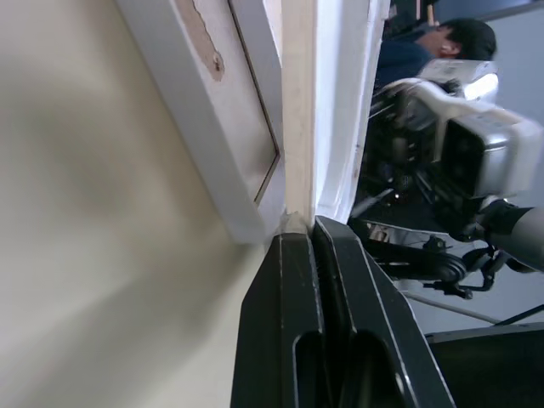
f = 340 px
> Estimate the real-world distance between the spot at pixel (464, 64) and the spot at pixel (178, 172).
24.0 cm.
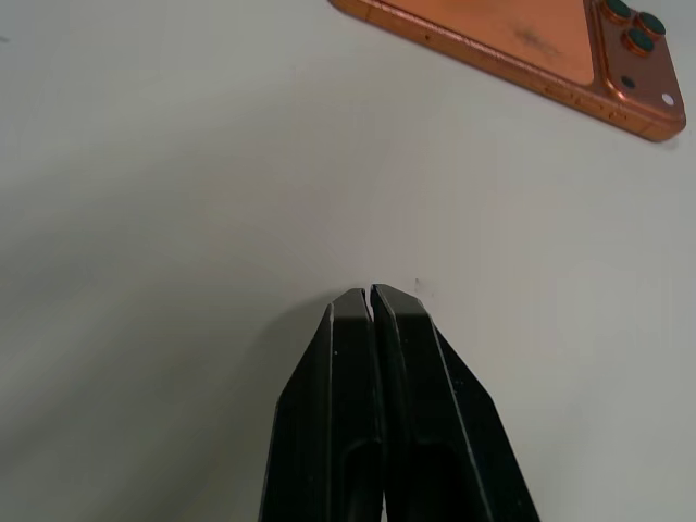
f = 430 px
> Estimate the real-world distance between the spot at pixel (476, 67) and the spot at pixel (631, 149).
7.5 cm.
